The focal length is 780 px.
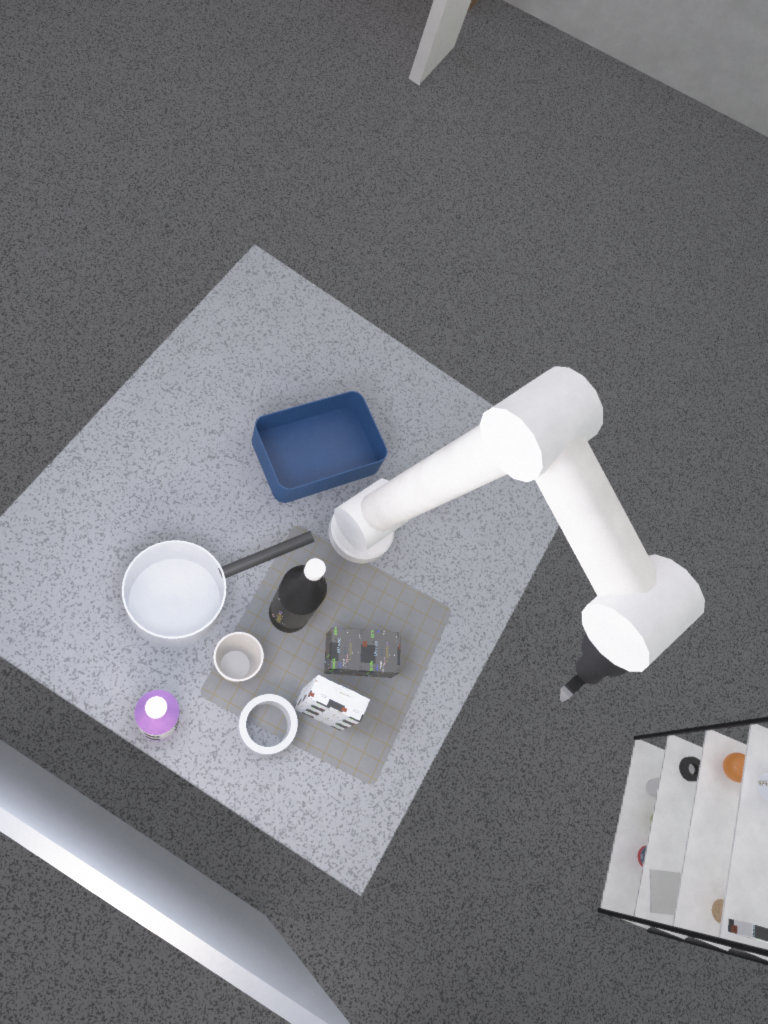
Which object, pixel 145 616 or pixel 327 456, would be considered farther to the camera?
pixel 327 456

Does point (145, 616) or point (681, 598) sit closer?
point (681, 598)

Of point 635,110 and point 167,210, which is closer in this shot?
point 167,210

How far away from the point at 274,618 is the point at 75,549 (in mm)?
375

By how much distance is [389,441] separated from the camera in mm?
1614

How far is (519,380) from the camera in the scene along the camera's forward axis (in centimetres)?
281.3

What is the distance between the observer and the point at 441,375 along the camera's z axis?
1702mm

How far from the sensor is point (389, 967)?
205.8cm

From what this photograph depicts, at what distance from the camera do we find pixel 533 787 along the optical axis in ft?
7.600

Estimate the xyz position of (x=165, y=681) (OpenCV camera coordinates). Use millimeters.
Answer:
(-378, 294, 1346)

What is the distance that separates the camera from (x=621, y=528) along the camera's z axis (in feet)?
2.875

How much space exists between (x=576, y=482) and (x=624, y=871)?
1.861 meters

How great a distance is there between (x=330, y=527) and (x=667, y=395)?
6.376ft

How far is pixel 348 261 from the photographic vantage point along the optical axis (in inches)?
110.58

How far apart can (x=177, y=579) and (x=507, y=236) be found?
2.196m

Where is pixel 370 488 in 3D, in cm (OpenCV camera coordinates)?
(-2.5, -4.3, 141.7)

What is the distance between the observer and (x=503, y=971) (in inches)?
83.57
